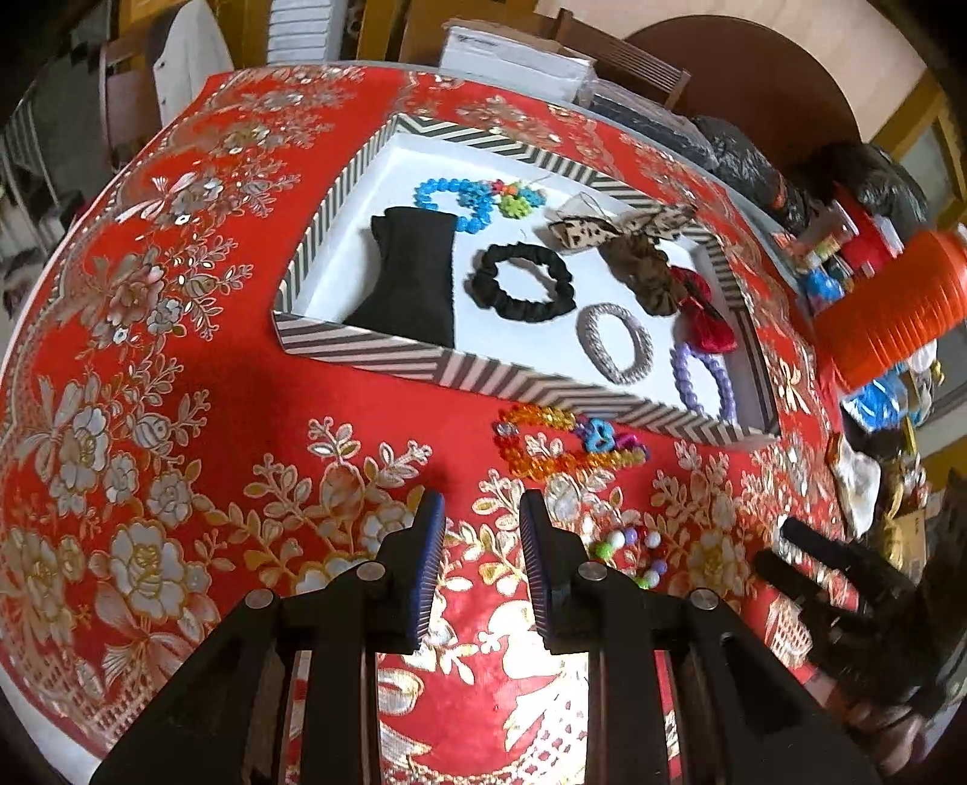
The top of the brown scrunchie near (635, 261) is 2.5 cm above the tabletop.
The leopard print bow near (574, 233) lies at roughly 23.7 cm from the camera.
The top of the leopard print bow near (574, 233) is 5.8 cm above the tabletop.
